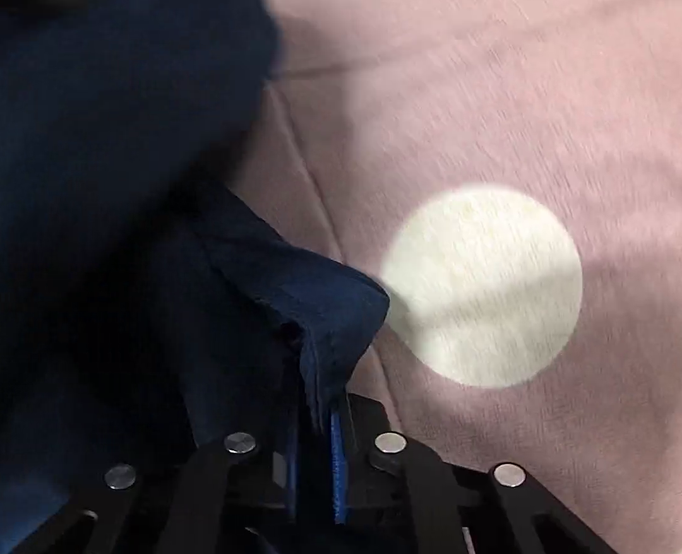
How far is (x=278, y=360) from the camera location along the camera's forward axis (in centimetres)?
11.2

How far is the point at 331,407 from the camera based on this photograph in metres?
0.095

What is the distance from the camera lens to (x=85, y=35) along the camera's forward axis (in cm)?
5.5

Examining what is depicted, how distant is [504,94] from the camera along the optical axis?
0.105m

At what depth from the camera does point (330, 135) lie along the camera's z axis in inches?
4.82

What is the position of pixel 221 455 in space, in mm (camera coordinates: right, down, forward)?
(-23, 36, 70)

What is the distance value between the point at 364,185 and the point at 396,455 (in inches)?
3.10

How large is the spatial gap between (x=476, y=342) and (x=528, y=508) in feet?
0.182

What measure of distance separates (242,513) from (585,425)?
97mm

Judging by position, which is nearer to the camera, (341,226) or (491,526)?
(491,526)

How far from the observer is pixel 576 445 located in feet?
0.313

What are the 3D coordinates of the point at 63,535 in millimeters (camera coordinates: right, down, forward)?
(-46, 46, 43)

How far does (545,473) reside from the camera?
97mm

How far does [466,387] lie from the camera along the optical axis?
0.108 metres

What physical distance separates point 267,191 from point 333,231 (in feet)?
0.091

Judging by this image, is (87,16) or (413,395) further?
(413,395)

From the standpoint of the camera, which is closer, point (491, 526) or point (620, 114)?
point (491, 526)
